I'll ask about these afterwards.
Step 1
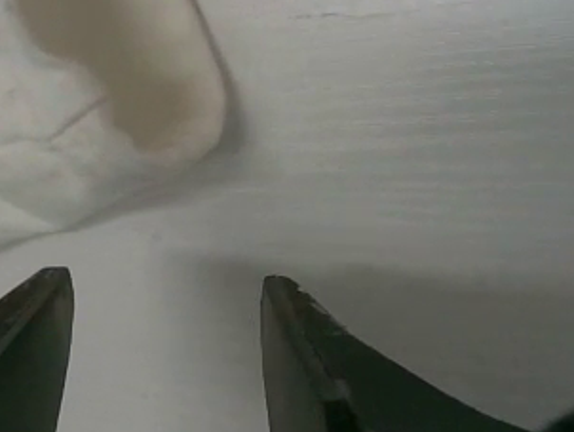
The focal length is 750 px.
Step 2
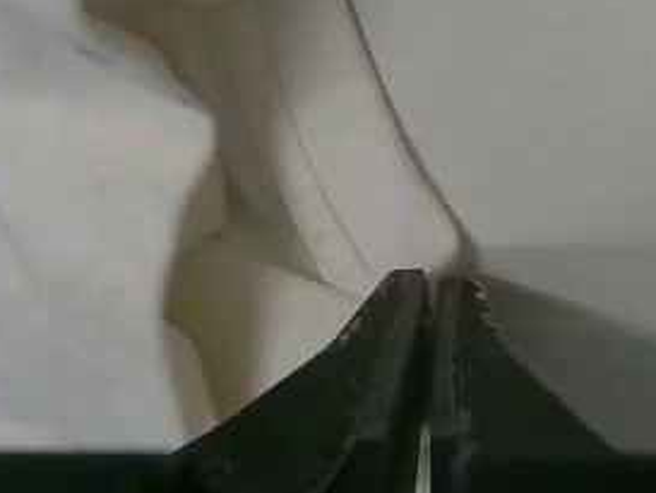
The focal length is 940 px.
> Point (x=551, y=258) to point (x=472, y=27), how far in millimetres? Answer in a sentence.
Point (x=551, y=258) and point (x=472, y=27) are 36 millimeters apart.
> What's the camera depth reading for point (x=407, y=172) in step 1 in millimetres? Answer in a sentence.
Seen from the camera, point (x=407, y=172) in step 1 lies at a depth of 161 millimeters.
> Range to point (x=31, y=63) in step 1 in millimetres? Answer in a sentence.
Seen from the camera, point (x=31, y=63) in step 1 lies at a depth of 163 millimeters.
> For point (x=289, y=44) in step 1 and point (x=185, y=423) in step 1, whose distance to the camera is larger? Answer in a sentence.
When point (x=289, y=44) in step 1 and point (x=185, y=423) in step 1 are compared by camera distance, the farther is point (x=185, y=423) in step 1.
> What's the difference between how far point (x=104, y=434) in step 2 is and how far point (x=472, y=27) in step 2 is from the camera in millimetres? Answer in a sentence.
From the camera, point (x=104, y=434) in step 2 is more distant than point (x=472, y=27) in step 2 by 70 millimeters.
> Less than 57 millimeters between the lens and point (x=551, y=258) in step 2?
no
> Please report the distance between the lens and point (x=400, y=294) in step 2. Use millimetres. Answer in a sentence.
From the lens, point (x=400, y=294) in step 2 is about 134 millimeters away.
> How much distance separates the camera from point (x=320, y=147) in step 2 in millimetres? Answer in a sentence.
The camera is separated from point (x=320, y=147) in step 2 by 158 millimeters.
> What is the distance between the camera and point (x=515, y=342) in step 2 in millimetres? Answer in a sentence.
In camera coordinates, point (x=515, y=342) in step 2 has a depth of 145 millimeters.
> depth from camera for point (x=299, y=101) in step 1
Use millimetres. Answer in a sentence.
In camera coordinates, point (x=299, y=101) in step 1 has a depth of 165 millimeters.
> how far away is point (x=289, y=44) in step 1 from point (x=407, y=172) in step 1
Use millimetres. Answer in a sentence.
The direct distance between point (x=407, y=172) in step 1 and point (x=289, y=44) in step 1 works out to 37 millimeters.
